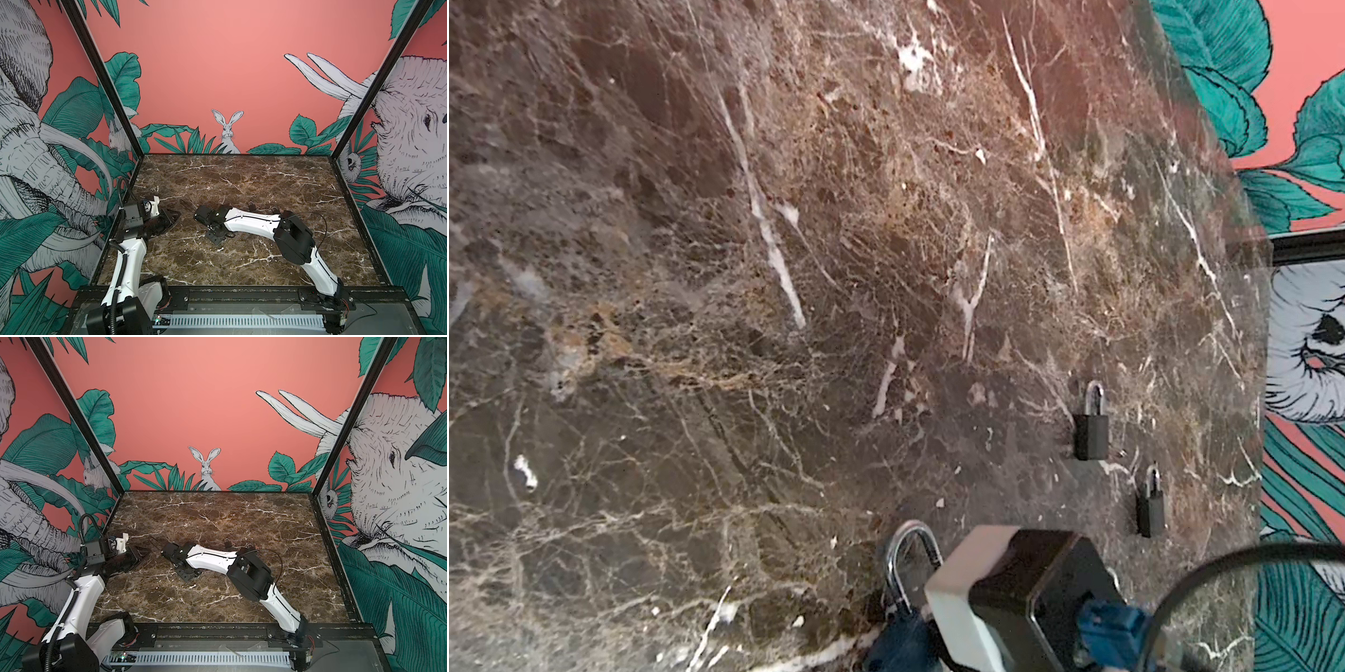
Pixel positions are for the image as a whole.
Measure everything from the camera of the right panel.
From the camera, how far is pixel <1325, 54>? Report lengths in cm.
That's 62.1 centimetres.
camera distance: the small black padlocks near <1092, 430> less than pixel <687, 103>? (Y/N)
N
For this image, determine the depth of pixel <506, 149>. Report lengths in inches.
Depth: 7.0 inches.
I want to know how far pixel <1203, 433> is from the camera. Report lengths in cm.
I'd estimate 62.6 centimetres.
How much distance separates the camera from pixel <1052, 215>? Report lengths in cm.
I'd say 41.3 centimetres.
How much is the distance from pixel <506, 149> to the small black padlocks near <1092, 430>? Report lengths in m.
0.356 metres
